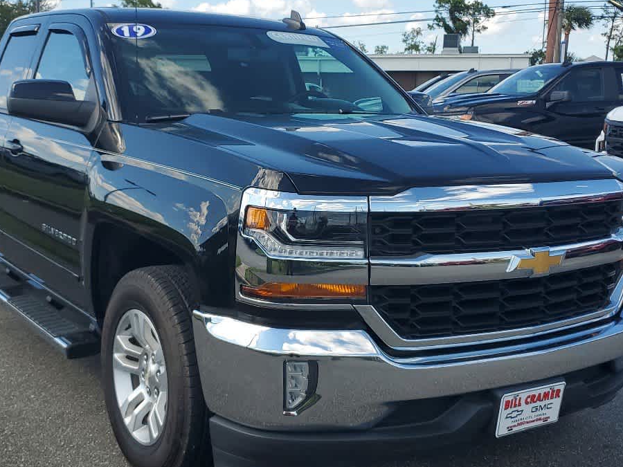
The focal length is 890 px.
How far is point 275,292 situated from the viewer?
284 cm

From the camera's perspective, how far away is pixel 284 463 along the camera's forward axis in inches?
115

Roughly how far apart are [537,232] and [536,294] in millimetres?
224

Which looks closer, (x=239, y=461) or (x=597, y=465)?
(x=239, y=461)

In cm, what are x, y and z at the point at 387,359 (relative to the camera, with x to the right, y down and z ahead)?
(25, 41, 287)

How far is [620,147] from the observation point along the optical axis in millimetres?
9701

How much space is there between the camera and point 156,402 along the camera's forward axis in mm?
3414

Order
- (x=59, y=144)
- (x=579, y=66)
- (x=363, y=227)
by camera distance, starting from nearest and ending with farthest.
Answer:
(x=363, y=227) → (x=59, y=144) → (x=579, y=66)

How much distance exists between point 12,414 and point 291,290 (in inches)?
80.4

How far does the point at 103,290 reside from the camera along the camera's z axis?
3.92 meters

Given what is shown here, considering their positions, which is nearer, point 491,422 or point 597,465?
point 491,422

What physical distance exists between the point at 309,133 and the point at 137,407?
129 centimetres

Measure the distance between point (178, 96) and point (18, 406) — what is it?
67.3 inches

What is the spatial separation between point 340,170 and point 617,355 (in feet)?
4.51

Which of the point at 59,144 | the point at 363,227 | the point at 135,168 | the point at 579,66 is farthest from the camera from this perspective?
the point at 579,66

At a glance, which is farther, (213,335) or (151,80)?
(151,80)

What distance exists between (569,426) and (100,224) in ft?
7.65

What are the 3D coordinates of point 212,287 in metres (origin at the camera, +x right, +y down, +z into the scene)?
(-0.33, 0.18, 2.98)

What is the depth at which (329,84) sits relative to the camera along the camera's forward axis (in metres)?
4.67

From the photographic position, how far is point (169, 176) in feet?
10.9

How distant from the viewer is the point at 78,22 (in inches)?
174

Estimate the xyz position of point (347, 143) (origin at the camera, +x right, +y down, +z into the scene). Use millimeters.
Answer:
(130, -332, 3290)

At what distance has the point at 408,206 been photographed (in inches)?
112
